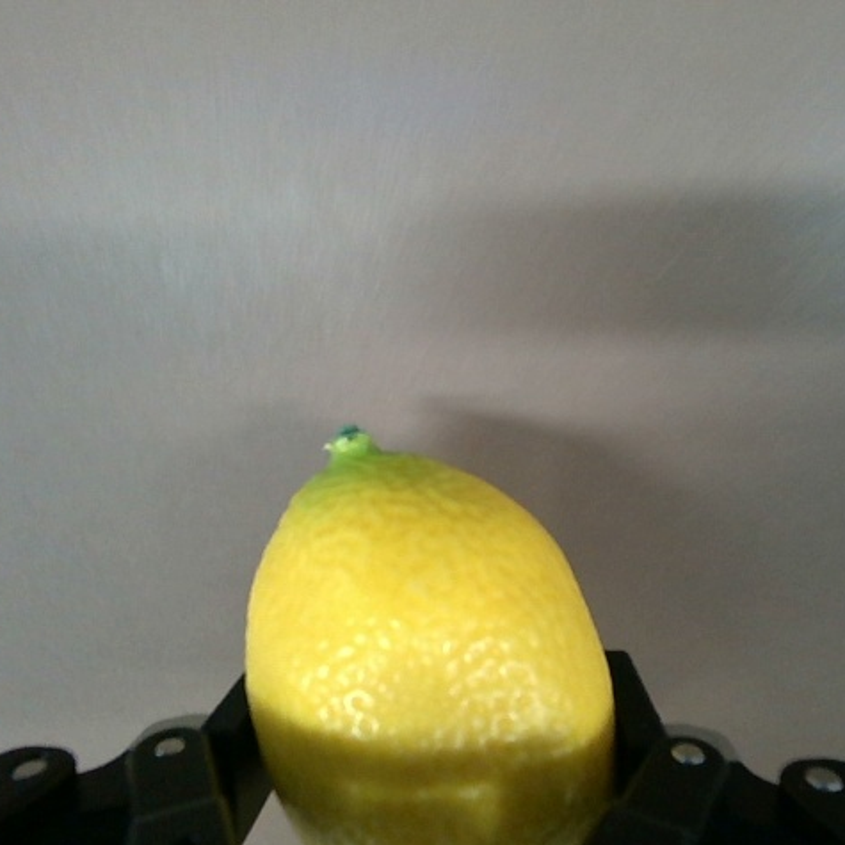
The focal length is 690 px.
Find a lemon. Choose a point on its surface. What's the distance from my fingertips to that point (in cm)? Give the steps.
Where the fingertips would meet: pixel (447, 695), depth ≈ 16.4 cm
Lemon: pixel (427, 685), depth ≈ 10.1 cm
Ahead = object depth − fingertip depth = 10.1 − 16.4 = -6.3 cm
Right of the fingertips ≈ 0.1 cm
Down from the fingertips ≈ -2.5 cm
Distance = √(ahead² + right² + down²) = √((-6.3)² + 0.1² + (-2.5)²) = 6.8 cm
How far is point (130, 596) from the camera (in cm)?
18.5
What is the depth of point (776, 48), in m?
0.142
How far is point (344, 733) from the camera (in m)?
0.102
